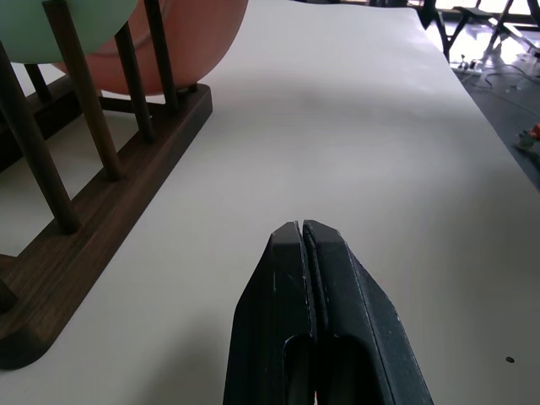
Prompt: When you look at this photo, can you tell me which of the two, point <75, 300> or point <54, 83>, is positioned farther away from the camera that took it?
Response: point <54, 83>

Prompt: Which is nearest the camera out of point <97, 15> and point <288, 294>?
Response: point <288, 294>

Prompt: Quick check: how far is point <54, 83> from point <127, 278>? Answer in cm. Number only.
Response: 19.1

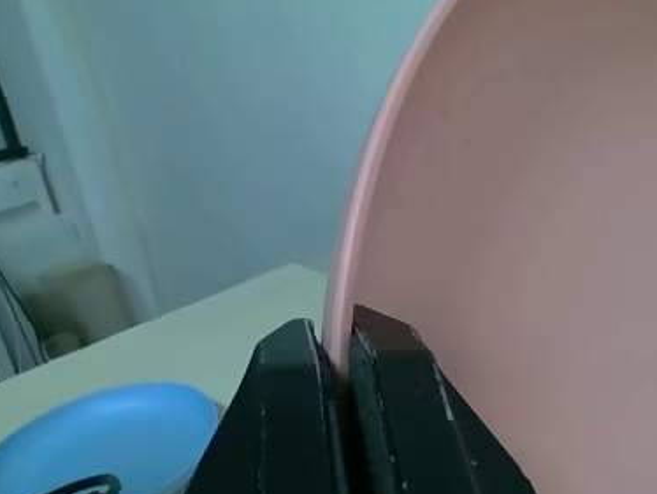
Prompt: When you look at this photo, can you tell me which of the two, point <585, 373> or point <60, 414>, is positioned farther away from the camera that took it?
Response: point <60, 414>

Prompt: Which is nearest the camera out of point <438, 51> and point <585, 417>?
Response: point <438, 51>

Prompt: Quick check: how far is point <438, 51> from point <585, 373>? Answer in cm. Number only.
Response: 6.8

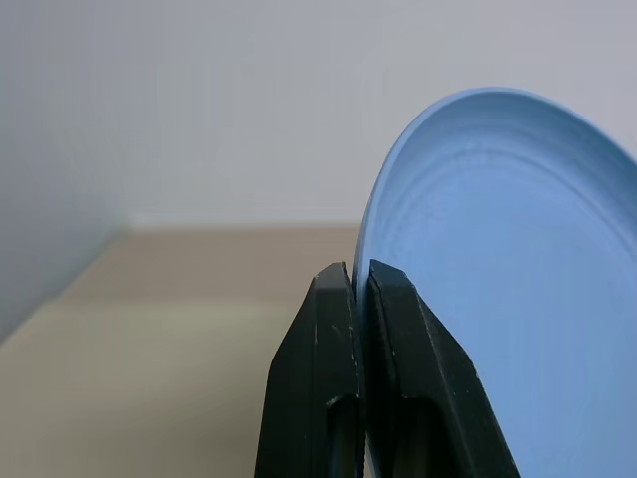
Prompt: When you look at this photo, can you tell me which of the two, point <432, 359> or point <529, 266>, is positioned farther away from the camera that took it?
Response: point <529, 266>

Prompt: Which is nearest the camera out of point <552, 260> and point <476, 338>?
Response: point <476, 338>

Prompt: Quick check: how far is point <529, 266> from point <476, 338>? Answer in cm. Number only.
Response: 4.4

